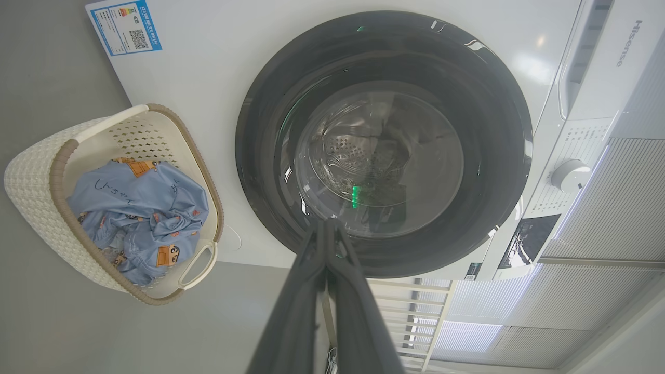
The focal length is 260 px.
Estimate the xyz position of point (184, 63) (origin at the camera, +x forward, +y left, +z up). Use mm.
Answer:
(370, 216, 177)

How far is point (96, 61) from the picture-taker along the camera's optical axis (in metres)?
0.390

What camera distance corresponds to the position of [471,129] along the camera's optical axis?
1.181 feet

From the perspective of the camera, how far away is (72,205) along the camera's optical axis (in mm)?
336

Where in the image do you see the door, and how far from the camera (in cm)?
(270,156), 41.7 cm

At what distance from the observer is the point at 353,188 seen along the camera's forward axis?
510 millimetres

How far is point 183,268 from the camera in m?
0.444

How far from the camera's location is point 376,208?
0.517 metres

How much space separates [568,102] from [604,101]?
5.2 centimetres

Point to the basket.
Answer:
[31,181]

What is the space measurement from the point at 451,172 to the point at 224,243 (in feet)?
1.721

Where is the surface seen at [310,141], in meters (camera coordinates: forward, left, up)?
(0.448, 0.036, 0.073)

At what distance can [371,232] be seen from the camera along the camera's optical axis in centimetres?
51.0

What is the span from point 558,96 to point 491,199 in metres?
0.169

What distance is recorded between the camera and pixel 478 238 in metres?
0.436

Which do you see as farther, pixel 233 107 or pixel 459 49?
pixel 233 107

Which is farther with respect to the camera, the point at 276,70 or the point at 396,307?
the point at 396,307

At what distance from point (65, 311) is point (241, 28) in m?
0.472

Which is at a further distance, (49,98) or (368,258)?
(368,258)
